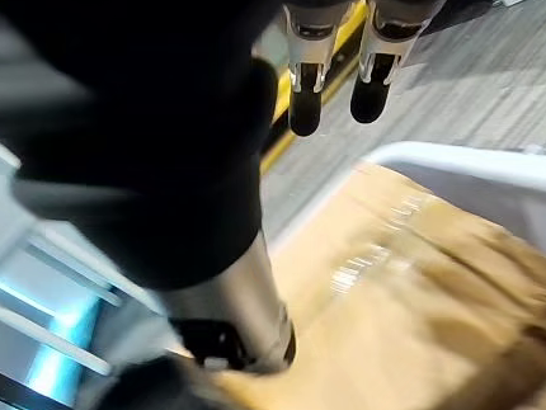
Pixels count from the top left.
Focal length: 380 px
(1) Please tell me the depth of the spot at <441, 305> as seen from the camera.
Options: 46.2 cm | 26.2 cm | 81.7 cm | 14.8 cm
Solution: 14.8 cm
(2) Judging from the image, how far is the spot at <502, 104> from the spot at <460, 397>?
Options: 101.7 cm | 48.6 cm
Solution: 101.7 cm
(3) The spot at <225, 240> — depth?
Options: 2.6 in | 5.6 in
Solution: 2.6 in
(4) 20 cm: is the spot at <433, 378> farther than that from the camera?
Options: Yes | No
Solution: No
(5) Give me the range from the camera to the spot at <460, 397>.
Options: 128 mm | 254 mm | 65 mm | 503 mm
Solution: 128 mm
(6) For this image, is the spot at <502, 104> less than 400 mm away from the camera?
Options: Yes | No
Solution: No
